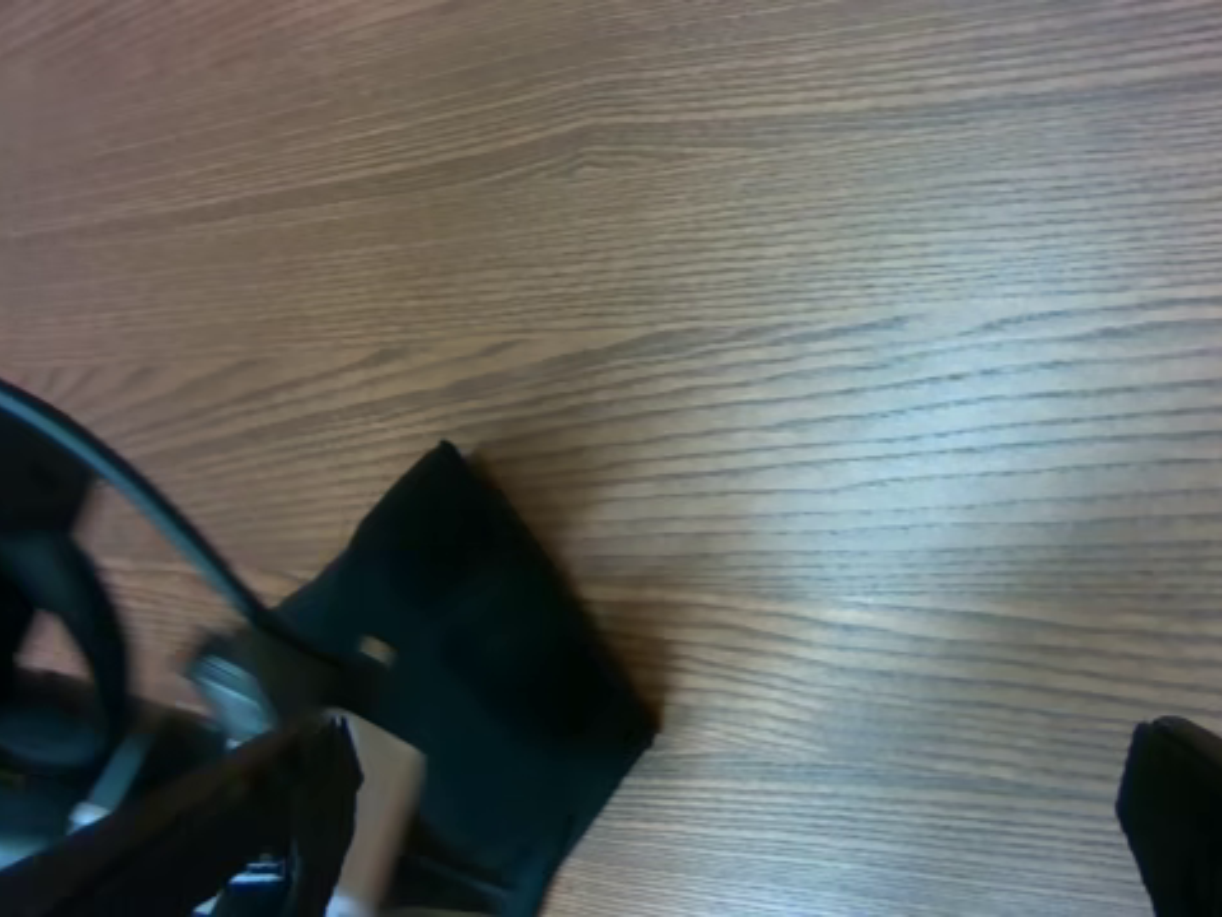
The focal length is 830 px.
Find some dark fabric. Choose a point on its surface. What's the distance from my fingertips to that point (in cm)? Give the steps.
Where the fingertips would meet: pixel (736, 758), depth ≈ 9.5 cm
Dark fabric: pixel (505, 691), depth ≈ 38.0 cm
Ahead = object depth - fingertip depth = 38.0 - 9.5 = 28.5 cm
Right of the fingertips ≈ -10.7 cm
Down from the fingertips ≈ 7.4 cm
Total distance = √(ahead² + right² + down²) = √(28.5² + (-10.7)² + 7.4²) = 31.3 cm
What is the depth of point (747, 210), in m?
0.372
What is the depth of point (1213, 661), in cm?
31.0
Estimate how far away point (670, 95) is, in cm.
38.5
